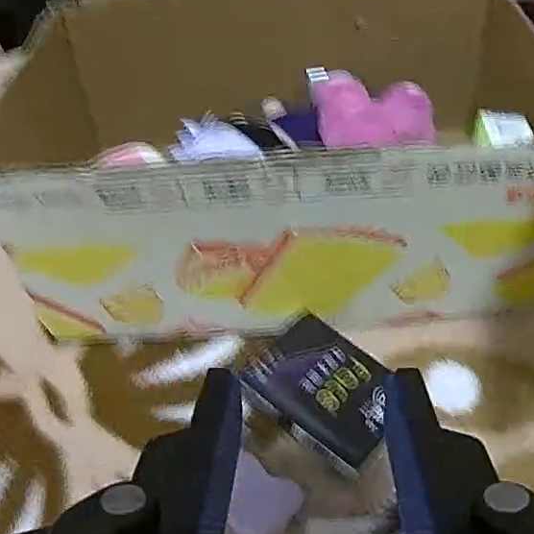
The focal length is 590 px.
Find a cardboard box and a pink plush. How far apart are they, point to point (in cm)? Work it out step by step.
Cardboard box: at (356, 237), depth ≈ 22.8 cm
Pink plush: at (356, 120), depth ≈ 28.1 cm
Difference across the image ≈ 5.6 cm
Depth difference = 28.1 − 22.8 = 5.3 cm
Distance = √(difference across the image² + depth difference²) = √(5.6² + 5.3²) = 7.7 cm
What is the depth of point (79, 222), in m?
0.21
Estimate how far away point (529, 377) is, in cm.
25.9
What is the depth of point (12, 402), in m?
0.25
